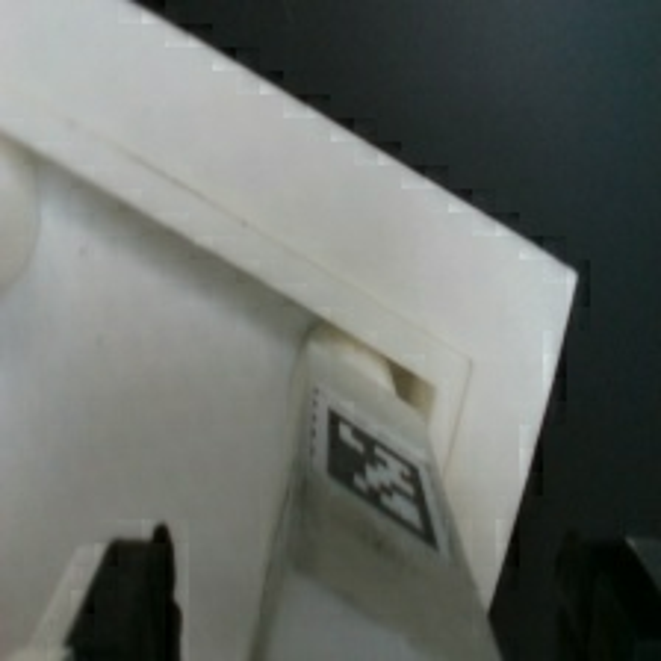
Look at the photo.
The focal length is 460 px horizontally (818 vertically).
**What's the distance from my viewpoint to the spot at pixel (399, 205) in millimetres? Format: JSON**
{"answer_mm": 114}

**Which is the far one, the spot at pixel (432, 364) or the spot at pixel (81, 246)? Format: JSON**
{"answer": "spot at pixel (81, 246)"}

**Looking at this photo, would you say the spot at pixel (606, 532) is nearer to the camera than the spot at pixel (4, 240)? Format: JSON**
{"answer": false}

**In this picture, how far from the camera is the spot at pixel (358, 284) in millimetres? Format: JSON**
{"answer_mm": 117}

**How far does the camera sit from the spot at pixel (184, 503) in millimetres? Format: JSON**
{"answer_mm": 153}

